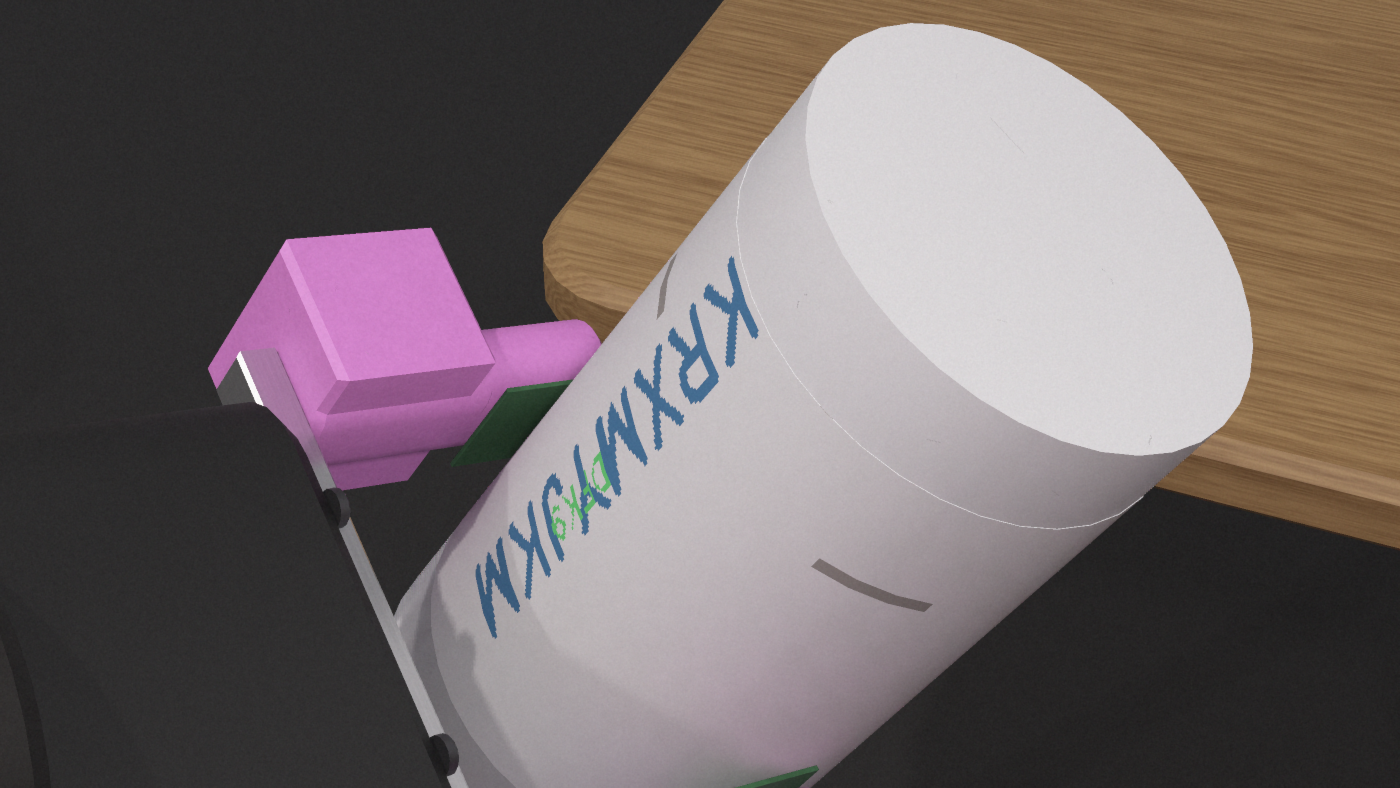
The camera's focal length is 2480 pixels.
[request] Distance of point column 893, row 665 from the lens? Use centimetres.
[reply] 29.3 cm
[request] Camera-to-point column 898, row 117 range? Use centimetres.
[reply] 27.6 cm
[request] Estimate the distance from the camera to point column 506, row 599. Use centimetres.
[reply] 31.3 cm
[request] Taking depth into account, what's the distance between point column 193, row 689 and point column 108, row 518? Use centimetres.
[reply] 2.3 cm
[request] Distance of point column 1222, row 220 from the lens? Use centimetres.
[reply] 95.1 cm
[request] Say whether point column 193, row 689 is located less than 10 cm from the camera that shot this. Write 1 for yes and 0 for no.
[reply] 0
[request] how far is point column 257, row 145 from point column 893, row 665 in real life
Use centimetres.
[reply] 157.5 cm
[request] Looking at this photo, what's the depth of point column 108, row 518? Use centimetres.
[reply] 28.0 cm
